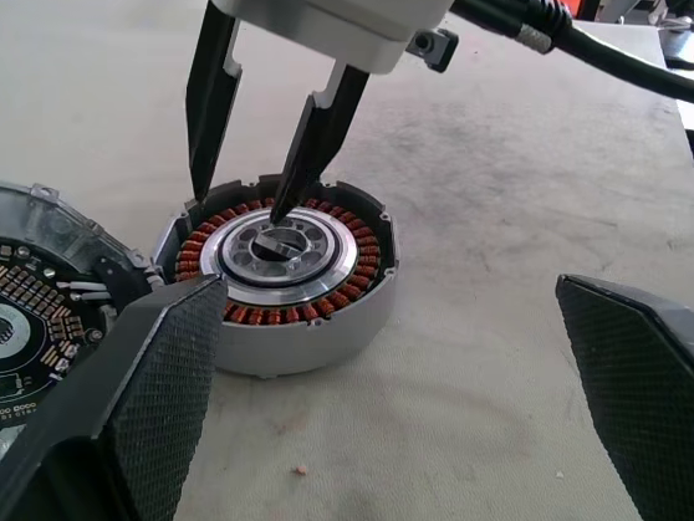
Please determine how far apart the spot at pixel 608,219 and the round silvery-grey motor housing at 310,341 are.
0.172 metres
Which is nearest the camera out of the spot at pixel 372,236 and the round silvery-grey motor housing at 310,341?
the round silvery-grey motor housing at 310,341
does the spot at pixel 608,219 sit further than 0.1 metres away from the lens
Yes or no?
yes
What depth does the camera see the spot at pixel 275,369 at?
0.144 metres
